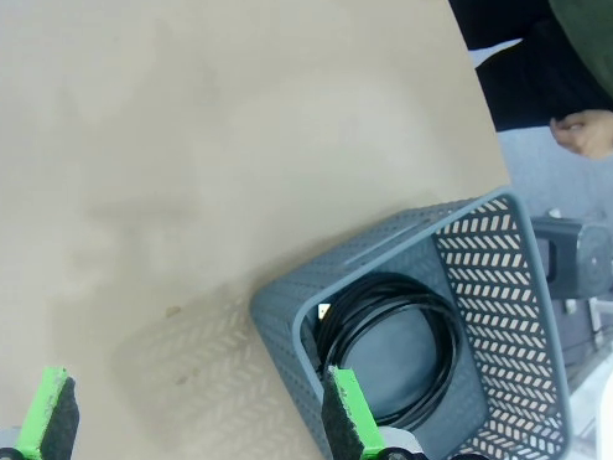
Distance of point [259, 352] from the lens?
About 36.3 cm.
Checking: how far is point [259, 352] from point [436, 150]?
About 22.6 cm.
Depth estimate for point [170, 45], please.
About 38.8 cm.
